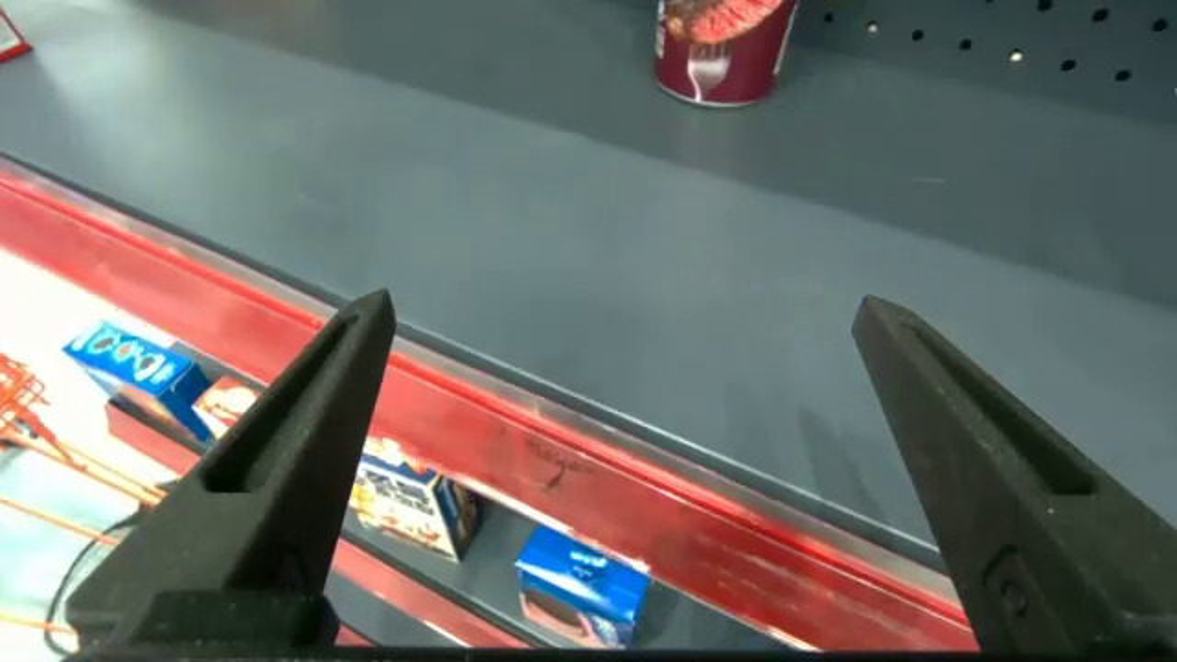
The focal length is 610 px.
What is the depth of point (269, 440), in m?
0.086
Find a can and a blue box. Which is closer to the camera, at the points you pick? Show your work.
Can: pixel (721, 39), depth ≈ 26.7 cm
Blue box: pixel (582, 591), depth ≈ 46.6 cm
Depths: 26.7 < 46.6
Closer to the camera: can
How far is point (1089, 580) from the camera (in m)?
0.066
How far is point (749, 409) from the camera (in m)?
0.172
